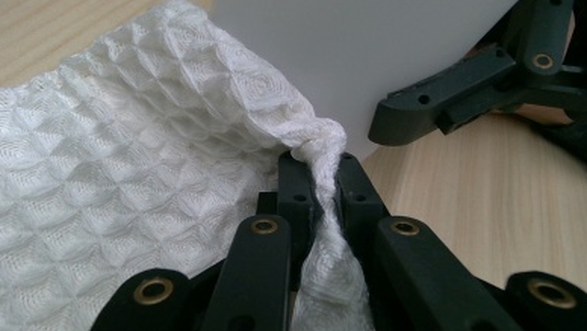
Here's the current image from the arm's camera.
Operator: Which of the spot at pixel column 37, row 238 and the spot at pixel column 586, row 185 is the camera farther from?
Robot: the spot at pixel column 586, row 185
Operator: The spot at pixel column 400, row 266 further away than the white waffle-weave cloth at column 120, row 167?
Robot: no
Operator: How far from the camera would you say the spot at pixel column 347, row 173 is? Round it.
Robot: 4 inches
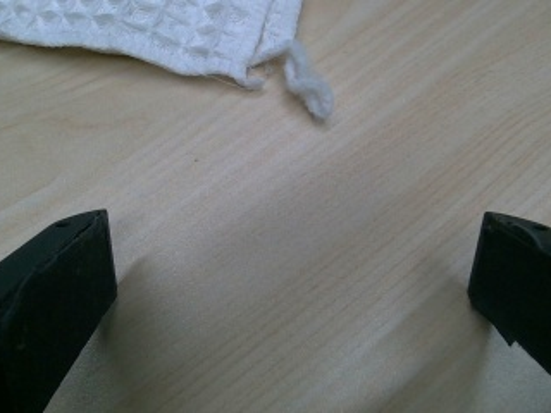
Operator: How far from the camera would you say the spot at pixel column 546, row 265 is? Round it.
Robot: 3 inches
